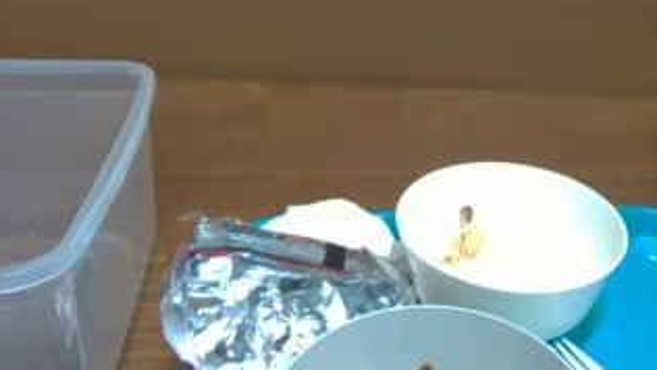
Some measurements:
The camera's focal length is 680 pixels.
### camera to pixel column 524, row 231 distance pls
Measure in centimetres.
~38.1 centimetres

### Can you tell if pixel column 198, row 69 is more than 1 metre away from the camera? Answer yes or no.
No

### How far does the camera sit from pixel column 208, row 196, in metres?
~0.459 metres

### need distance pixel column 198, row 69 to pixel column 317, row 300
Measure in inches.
~14.9 inches

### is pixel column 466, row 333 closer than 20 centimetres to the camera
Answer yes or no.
No

